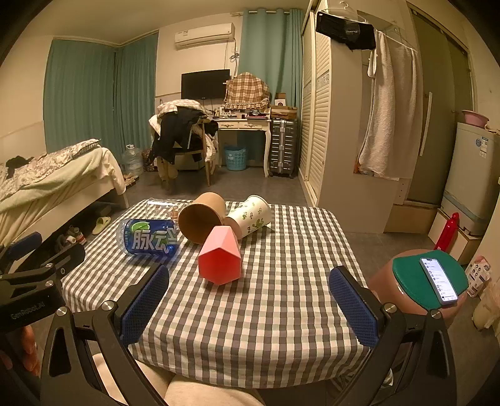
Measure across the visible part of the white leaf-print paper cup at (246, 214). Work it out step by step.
Actual size ≈ 6.1 cm
Edge pixels: (239, 205), (258, 228)
Size in the image = √((258 - 239)² + (228 - 205)²) = 30 px
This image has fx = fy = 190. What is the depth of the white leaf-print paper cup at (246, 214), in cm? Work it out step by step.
Distance = focal length · actual size / size in the image = 190 · 6.1 / 30 = 38.6 cm
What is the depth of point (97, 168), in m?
1.110
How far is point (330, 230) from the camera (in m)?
0.410
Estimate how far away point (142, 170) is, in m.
2.499
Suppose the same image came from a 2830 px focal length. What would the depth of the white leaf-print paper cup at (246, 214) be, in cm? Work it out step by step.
Distance = focal length · actual size / size in the image = 2830 · 6.1 / 30 = 575.4 cm
